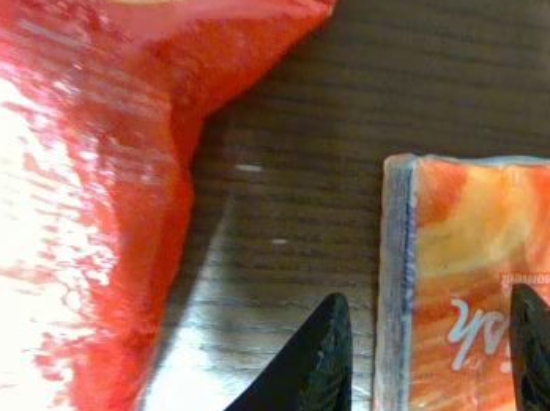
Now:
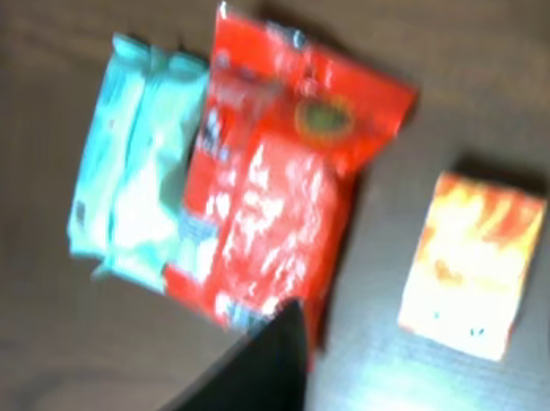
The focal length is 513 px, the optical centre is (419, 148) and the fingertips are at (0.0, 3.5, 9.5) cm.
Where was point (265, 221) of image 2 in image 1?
out of view
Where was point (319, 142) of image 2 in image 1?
[108, 3]
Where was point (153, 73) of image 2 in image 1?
out of view
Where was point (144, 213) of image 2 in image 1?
out of view
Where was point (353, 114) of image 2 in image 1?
out of view
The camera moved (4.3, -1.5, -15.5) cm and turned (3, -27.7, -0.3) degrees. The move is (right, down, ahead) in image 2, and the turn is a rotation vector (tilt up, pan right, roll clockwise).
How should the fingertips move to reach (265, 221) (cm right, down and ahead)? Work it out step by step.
In image 1: out of view, so can't triangulate
Depth by eye: about 25.1 cm
Right of the camera = (x - centre x) * depth / focal length = (265 - 419) * 25.1 / 513 = -7.5 cm
Down from the camera = (y - centre y) * depth / focal length = (221 - 148) * 25.1 / 513 = 3.6 cm
From the fingertips = (right, down, depth) - fingertips = (-7.5, 3.6, 25.1) - (0.0, 3.5, 9.5) = (-7.5, 0.1, 15.6) cm
Between the fingers? no
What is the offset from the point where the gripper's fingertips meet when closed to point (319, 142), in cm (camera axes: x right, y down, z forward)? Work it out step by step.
In image 1: (108, 3)
Lens distortion: small
Without the rotation = (108, 3) rotated by (-3, 27.7, 0.3) degrees = (390, 50)
Shift in y = 50 - 142 = -92 px
Pixels from centre = 50 - 148 = -98 px
Depth = (focal length * move down - pixels from centre * move ahead) / shift = (513 * (-1.5) - (-98) * (-15.5)) / (-92) = (-769.5 - 1519) / (-92) = -2288.5 / (-92) = 24.9 cm
Right of the camera = (x - centre x) * depth / focal length = (319 - 419) * 24.9 / 513 = -4.9 cm
Down from the camera = (y - centre y) * depth / focal length = (142 - 148) * 24.9 / 513 = -0.3 cm
From the fingertips = (right, down, depth) - fingertips = (-4.9, -0.3, 24.9) - (0.0, 3.5, 9.5) = (-4.9, -3.8, 15.4) cm
Between the fingers? no
